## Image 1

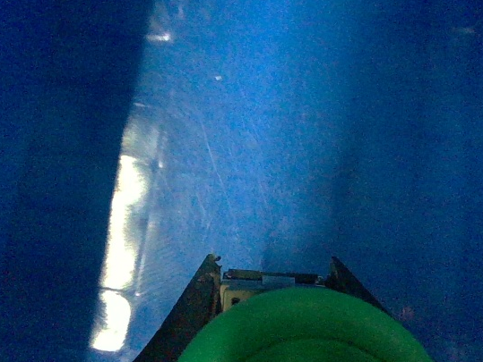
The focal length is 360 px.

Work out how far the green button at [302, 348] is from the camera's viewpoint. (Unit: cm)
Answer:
5.9 centimetres.
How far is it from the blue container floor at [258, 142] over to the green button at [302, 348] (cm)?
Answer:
12.6 centimetres.
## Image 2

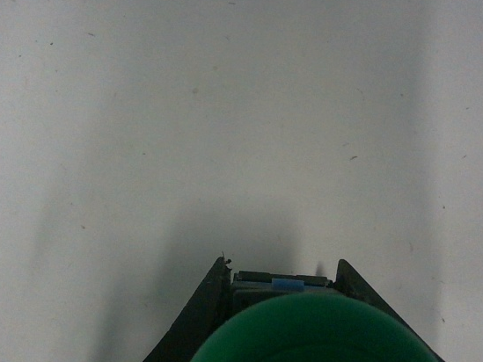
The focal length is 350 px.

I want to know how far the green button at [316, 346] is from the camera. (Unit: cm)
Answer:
6.0 centimetres.
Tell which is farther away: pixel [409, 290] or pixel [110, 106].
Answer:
Pixel [110, 106].
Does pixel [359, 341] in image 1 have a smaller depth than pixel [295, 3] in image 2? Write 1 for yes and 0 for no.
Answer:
1
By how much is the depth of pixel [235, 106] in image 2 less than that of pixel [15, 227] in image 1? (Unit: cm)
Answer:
3.2 centimetres.
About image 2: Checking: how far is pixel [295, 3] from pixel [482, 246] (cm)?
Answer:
11.9 centimetres.
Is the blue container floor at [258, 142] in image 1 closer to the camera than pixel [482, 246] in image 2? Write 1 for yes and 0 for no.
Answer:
0
